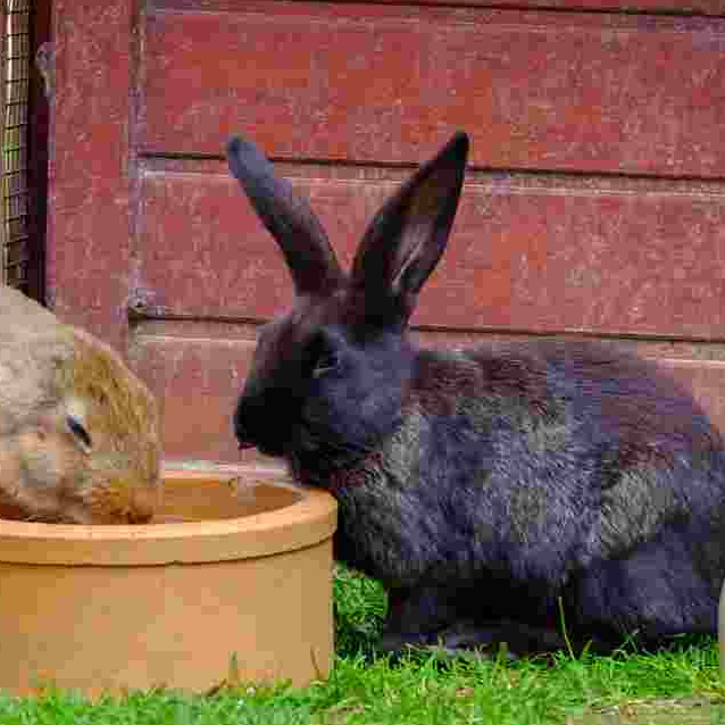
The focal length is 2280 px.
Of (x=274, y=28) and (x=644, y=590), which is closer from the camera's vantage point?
(x=644, y=590)

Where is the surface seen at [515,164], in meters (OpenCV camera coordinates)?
(0.37, -0.48, 5.57)

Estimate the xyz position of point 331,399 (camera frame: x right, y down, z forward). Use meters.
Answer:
(-0.06, 0.07, 4.62)

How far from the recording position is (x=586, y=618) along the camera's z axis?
4.78 meters

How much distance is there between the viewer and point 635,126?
555 cm

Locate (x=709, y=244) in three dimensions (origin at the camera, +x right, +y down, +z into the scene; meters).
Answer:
(0.84, -0.28, 5.57)

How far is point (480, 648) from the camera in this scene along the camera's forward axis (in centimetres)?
477

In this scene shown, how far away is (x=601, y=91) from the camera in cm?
555

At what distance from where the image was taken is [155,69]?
18.3 ft

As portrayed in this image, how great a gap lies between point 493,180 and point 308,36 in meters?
0.57

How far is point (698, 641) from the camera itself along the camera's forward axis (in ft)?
16.0

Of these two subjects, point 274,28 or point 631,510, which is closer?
point 631,510

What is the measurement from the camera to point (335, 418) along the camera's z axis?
4622 millimetres

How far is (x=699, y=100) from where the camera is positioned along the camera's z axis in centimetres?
555

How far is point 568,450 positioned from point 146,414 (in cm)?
89

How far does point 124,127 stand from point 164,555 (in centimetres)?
169

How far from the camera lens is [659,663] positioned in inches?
184

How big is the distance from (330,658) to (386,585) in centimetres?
31

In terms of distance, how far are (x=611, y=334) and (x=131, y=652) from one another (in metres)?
1.83

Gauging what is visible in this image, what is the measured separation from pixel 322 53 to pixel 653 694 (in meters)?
1.90

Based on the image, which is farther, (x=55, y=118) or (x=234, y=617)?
(x=55, y=118)
